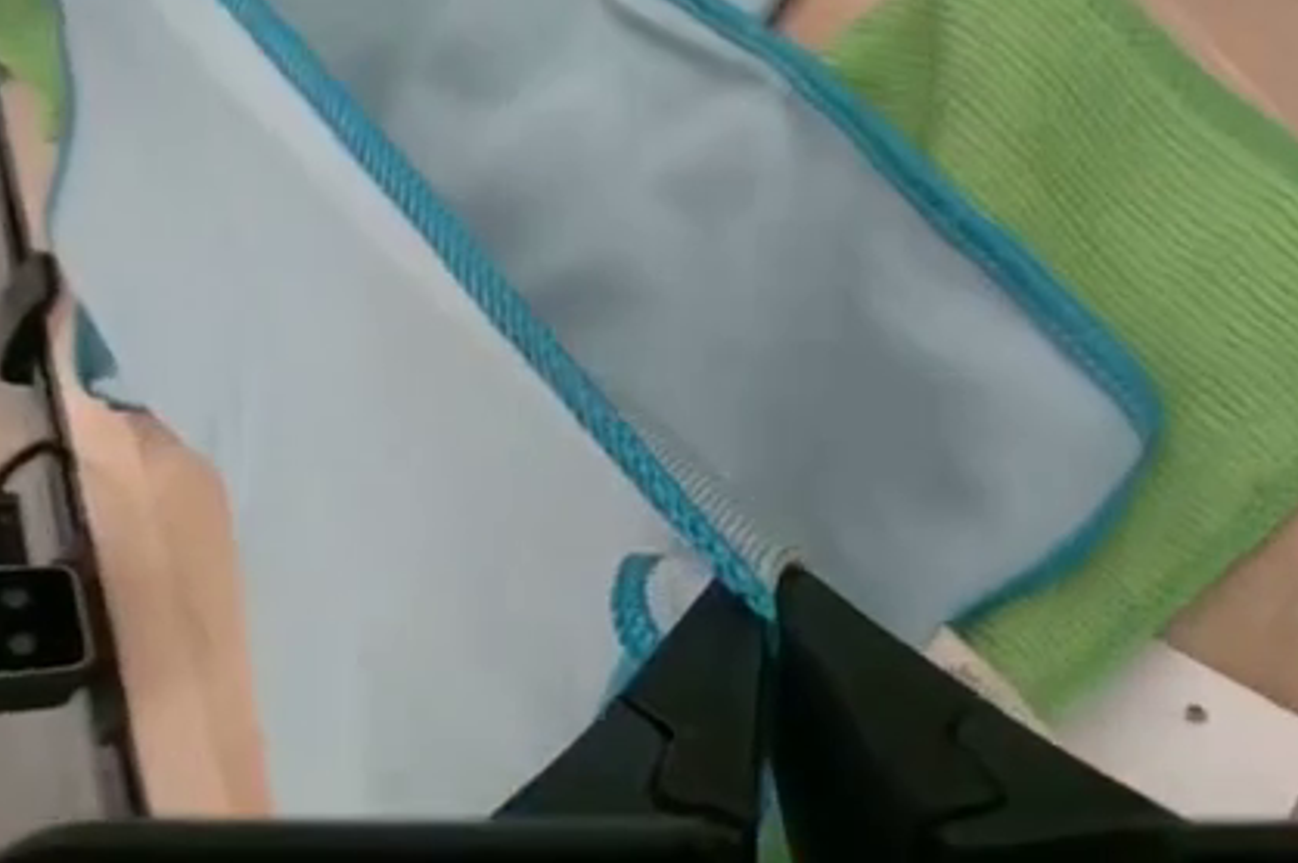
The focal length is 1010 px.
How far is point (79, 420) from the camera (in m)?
0.40
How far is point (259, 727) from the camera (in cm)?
30.5
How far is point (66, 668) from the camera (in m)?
0.35
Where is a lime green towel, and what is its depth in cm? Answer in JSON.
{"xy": [1293, 305], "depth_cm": 14.9}
